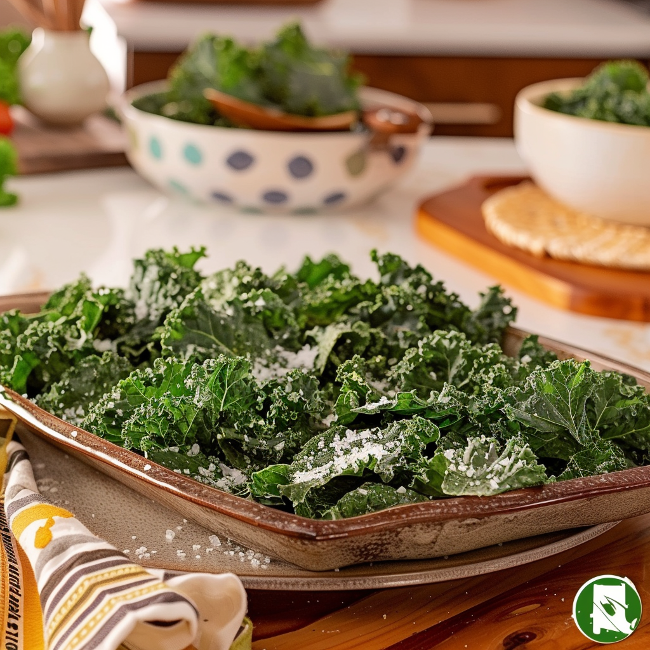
Quick check: width of the white ceramic vase? Roughly is fine.
0.1 meters
What's the z-distance of the ceramic serving tray seen at (244,561) from the camera? Roughly is fine.
0.8 meters
Which one is more in the foreground, the white ceramic vase or the curly kale leaf seen at (174,404)?
the curly kale leaf
The wooden spoon seen at (301,123) — depth? Roughly is fine.
1.2 meters
